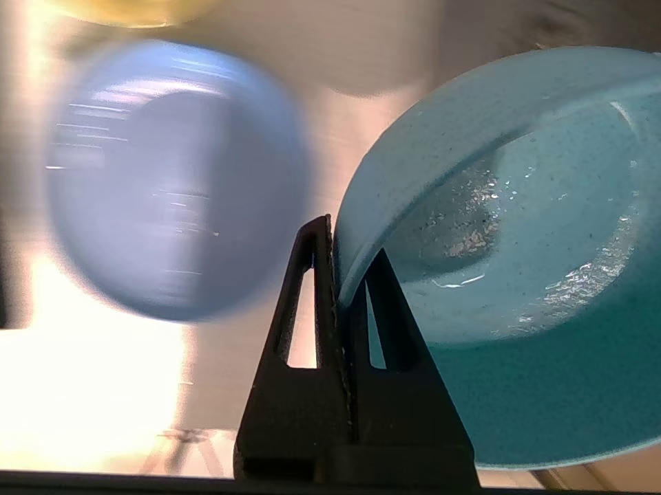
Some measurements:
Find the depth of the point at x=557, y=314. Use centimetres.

Around 16.8 cm.

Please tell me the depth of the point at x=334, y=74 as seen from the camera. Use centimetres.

Around 32.6 cm.

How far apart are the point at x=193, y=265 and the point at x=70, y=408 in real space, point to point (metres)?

Around 0.159 m.

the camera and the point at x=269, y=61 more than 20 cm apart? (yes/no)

Yes.

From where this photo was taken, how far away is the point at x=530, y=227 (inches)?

Around 6.3 in.

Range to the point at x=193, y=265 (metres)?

Around 0.333 m.

